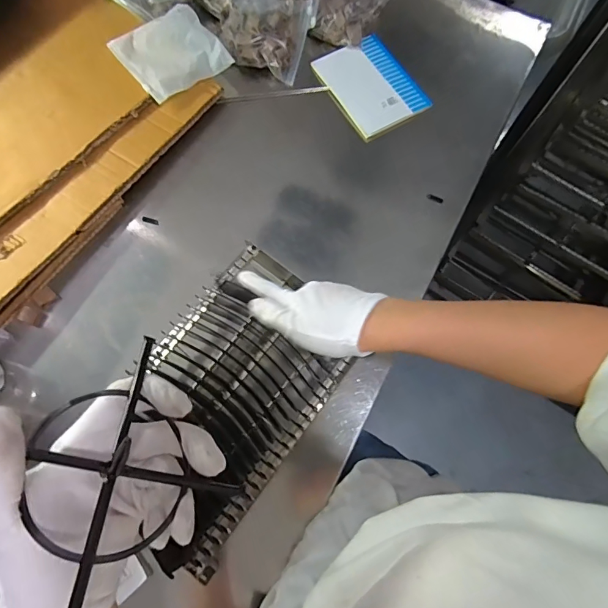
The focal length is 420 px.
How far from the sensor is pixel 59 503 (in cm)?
21.5

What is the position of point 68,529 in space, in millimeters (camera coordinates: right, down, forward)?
(-121, 116, 215)

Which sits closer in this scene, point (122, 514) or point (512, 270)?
point (122, 514)

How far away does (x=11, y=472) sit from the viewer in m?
0.19

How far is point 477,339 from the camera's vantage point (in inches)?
14.63

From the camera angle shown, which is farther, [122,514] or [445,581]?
[122,514]

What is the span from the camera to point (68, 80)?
0.64 metres

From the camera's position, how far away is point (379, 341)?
37.3cm

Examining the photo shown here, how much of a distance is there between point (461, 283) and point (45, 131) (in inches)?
40.04

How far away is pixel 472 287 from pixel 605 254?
0.32 meters

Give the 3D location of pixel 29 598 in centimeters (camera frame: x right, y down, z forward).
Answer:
(-13.2, 14.1, 20.1)

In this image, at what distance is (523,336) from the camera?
36.2cm

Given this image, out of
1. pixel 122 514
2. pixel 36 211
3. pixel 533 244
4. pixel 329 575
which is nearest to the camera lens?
pixel 122 514

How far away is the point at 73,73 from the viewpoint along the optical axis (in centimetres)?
64.1

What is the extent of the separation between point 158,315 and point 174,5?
508 millimetres

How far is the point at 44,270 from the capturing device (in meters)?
0.55

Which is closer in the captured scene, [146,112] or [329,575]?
[329,575]

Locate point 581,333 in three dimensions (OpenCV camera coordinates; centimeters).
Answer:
(23.1, 2.4, 34.9)

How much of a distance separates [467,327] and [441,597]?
0.22m

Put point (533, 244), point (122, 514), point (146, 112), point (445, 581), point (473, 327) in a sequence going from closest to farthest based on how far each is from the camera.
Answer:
point (445, 581)
point (122, 514)
point (473, 327)
point (146, 112)
point (533, 244)

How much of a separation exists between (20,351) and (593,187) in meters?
1.03

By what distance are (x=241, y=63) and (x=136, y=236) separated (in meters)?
0.34

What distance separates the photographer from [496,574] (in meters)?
0.21
